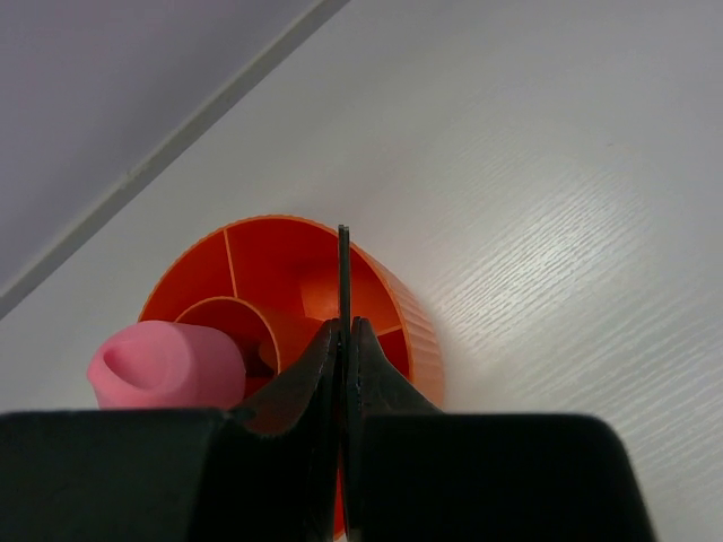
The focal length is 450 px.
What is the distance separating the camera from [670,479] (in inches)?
8.18

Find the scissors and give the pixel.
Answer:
[343,260]

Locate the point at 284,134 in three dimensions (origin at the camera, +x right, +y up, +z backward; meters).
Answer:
(-0.060, 0.106, -0.338)

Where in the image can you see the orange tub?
(418, 328)

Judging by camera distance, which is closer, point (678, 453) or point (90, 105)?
point (678, 453)

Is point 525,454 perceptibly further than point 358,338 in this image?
No

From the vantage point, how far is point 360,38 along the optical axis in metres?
0.33

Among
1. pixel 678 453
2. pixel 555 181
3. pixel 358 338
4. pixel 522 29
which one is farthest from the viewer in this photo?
pixel 522 29

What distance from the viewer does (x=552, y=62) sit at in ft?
0.90

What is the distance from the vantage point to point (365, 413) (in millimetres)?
77

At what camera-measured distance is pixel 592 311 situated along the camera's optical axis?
0.773ft

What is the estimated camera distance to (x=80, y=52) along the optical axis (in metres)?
0.31

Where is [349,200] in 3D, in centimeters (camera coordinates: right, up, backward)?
(-0.9, 5.0, -30.4)

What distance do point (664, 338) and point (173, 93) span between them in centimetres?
39.4

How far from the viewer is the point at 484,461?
0.03 meters

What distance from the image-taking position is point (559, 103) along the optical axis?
0.877 ft

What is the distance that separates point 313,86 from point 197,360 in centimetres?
26.2

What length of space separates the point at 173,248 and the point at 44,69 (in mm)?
151

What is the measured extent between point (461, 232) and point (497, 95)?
0.305 feet
